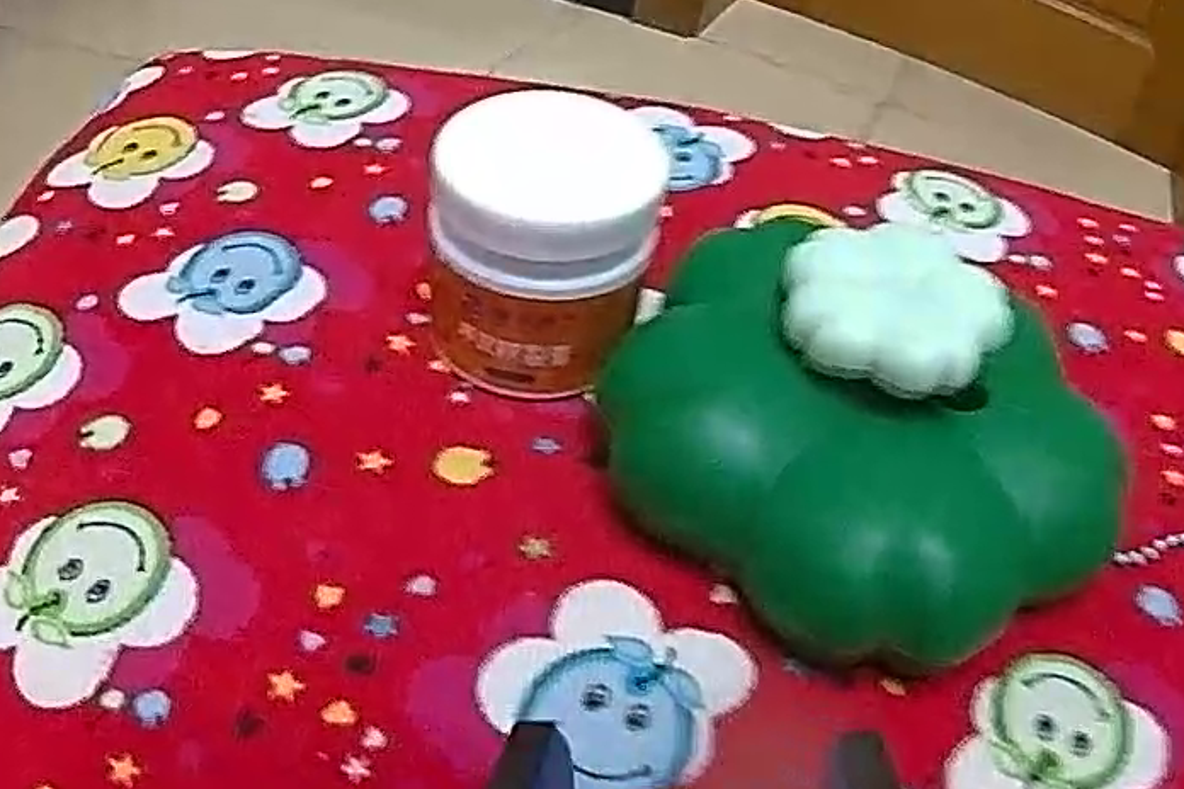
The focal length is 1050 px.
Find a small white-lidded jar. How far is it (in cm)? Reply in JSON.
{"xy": [548, 189], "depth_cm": 16.3}
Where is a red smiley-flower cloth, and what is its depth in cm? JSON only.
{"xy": [170, 587], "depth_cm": 14.5}
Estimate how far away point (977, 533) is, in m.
0.16
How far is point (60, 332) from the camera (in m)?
0.17
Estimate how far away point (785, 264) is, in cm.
18.4
